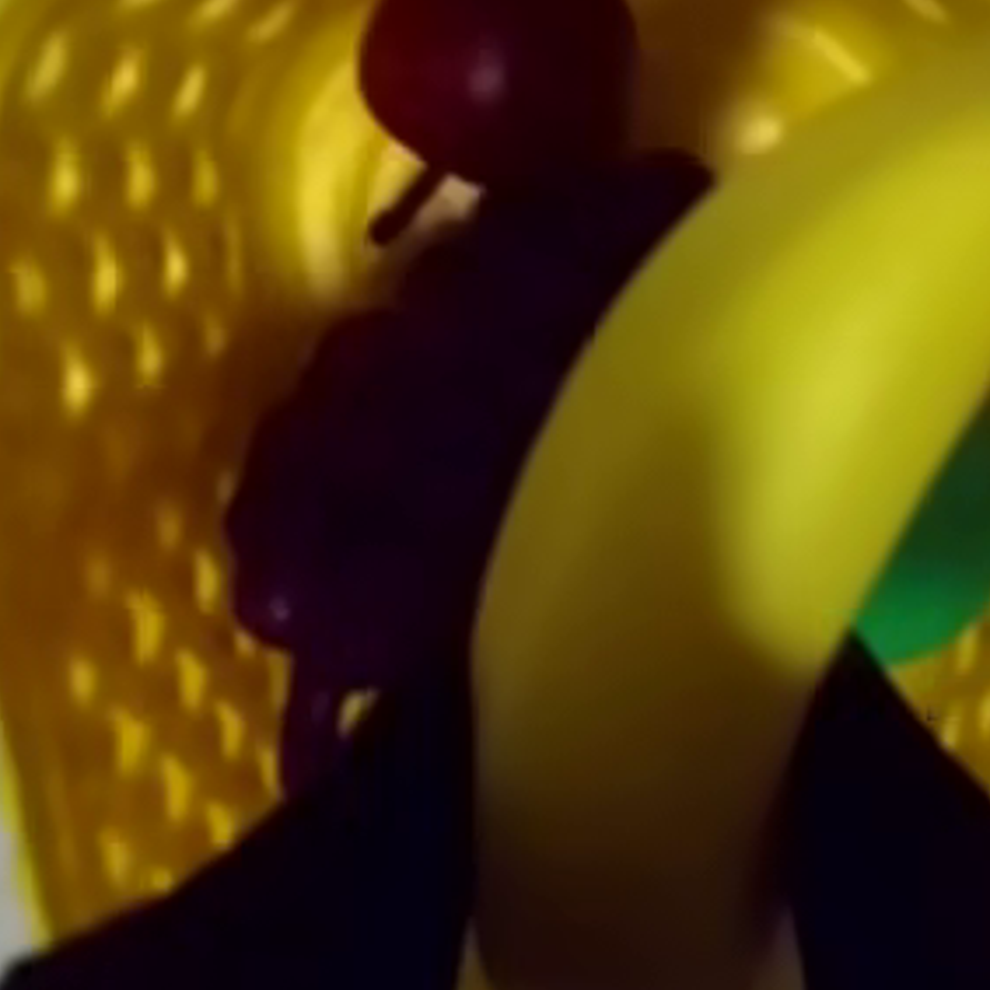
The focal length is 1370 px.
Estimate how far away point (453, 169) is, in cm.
22.1
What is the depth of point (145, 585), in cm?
19.5
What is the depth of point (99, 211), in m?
0.18
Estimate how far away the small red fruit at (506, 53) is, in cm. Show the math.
Physical size ≈ 4.5 cm
Edge pixels: (369, 105), (625, 9)
Apparent size = √((625 - 369)² + (105 - 9)²) = 273 px
Depth = focal length × physical size / apparent size = 1370 × 4.5 / 273 = 22.6 cm
